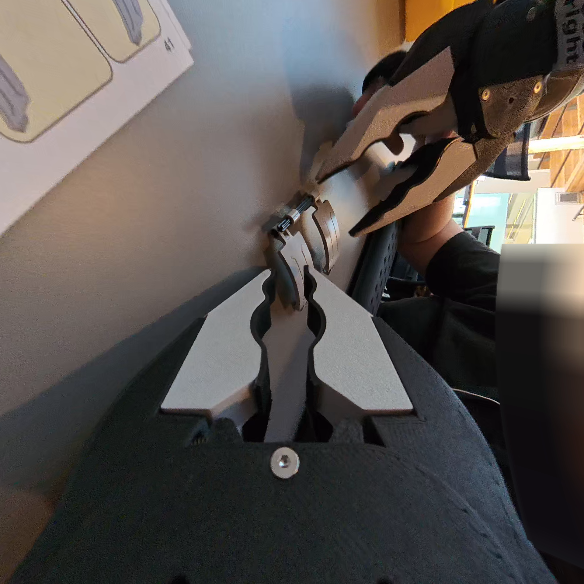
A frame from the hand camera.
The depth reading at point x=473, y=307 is 34.9 cm.
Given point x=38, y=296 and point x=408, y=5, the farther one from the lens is point x=408, y=5.
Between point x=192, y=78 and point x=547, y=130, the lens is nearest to point x=192, y=78.
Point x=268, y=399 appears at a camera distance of 17.5 cm.
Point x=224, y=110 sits 10.9 cm from the camera.
